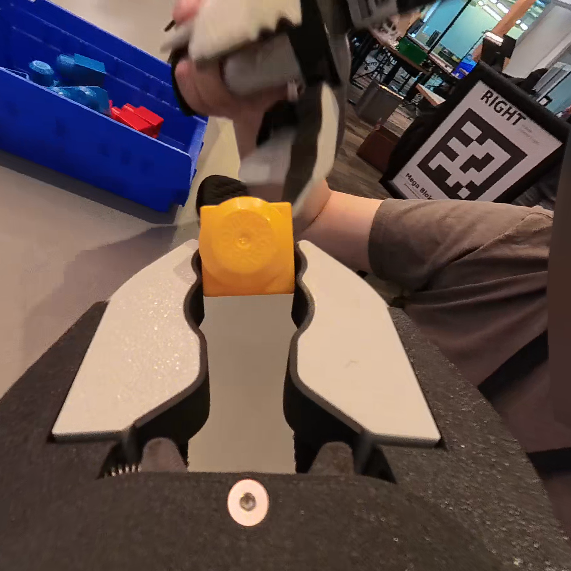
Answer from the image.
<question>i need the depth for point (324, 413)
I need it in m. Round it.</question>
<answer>0.07 metres.</answer>
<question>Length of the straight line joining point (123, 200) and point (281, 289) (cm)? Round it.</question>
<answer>37 centimetres.</answer>
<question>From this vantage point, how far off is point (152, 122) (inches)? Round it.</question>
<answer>19 inches.</answer>
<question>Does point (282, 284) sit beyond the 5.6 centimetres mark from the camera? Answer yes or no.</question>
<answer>Yes.</answer>
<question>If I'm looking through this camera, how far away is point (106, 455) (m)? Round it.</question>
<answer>0.06 metres.</answer>
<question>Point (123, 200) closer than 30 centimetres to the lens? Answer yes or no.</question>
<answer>No.</answer>
